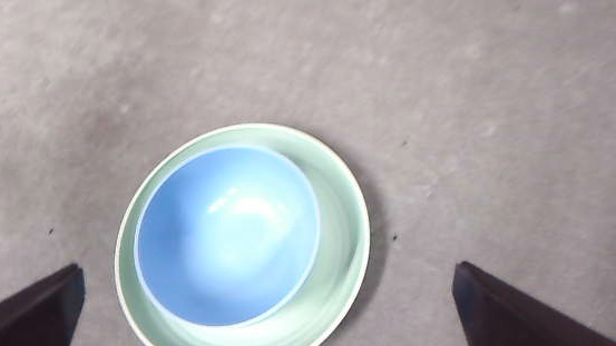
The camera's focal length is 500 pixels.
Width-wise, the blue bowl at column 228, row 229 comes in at 5.2 inches.
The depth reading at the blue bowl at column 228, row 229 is 16.2 inches.
